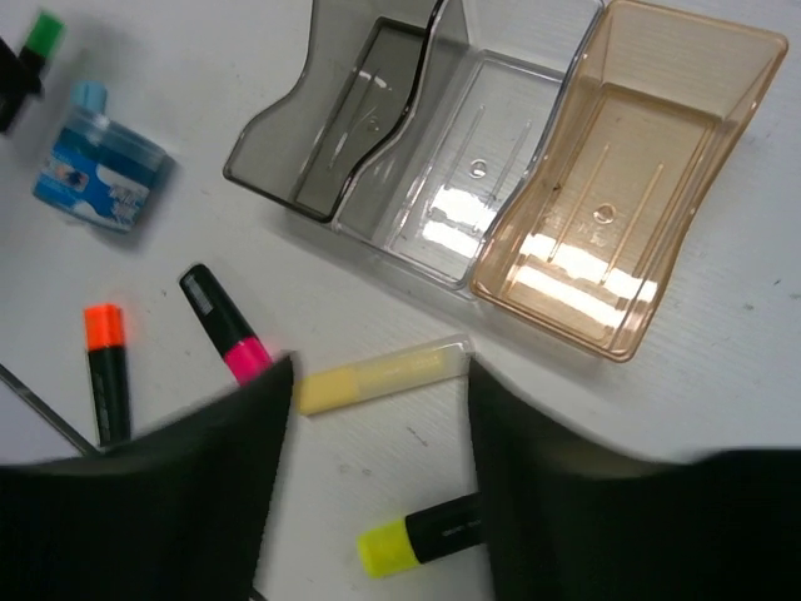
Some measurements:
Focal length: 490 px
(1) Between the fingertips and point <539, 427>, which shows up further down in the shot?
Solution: point <539, 427>
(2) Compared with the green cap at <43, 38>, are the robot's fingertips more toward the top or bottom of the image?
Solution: bottom
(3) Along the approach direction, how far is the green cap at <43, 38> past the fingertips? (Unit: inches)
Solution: approx. 13.2 inches
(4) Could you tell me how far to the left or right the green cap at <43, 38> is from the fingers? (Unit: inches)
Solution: 11.2 inches to the left
